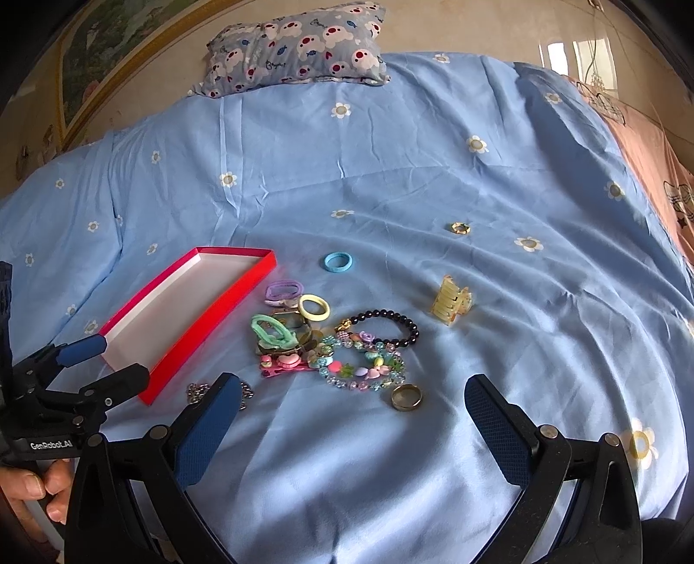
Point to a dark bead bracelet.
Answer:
[391, 326]

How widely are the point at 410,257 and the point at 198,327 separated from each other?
272 mm

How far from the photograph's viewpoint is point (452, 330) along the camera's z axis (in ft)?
0.750

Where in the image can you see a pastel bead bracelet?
(367, 367)

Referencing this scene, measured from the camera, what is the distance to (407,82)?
47.7 cm

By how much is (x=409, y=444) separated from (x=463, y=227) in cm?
33.8

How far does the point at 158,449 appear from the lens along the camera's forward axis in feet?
0.172

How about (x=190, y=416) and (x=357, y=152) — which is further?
(x=357, y=152)

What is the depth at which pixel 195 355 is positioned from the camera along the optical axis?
26.1 centimetres

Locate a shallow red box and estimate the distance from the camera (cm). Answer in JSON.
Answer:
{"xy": [208, 313], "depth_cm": 28.8}

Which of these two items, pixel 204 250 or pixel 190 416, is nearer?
pixel 190 416

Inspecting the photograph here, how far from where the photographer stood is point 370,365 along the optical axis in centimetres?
21.6

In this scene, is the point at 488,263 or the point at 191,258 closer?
the point at 488,263

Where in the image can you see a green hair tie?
(271,330)

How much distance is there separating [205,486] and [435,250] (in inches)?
13.74

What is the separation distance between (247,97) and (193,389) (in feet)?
2.339

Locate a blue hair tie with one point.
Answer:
(337, 263)

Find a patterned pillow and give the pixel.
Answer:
(299, 48)

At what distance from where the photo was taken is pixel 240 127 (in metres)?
0.546

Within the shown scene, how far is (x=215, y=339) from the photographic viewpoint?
0.912 ft

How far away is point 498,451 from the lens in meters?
0.072

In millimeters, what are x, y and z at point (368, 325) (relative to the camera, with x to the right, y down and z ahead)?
(16, 27, 259)

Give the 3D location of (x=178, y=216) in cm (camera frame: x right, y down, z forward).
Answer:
(-49.2, -23.0, 61.1)
